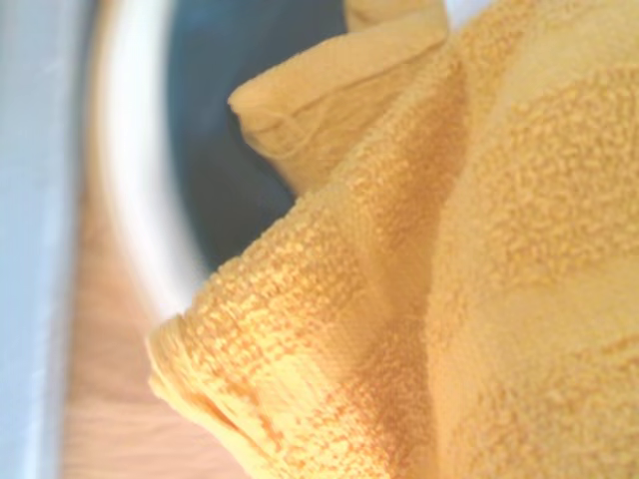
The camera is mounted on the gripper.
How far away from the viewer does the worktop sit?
Roughly 18.5 centimetres
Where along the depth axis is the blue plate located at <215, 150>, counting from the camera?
Roughly 18.6 centimetres
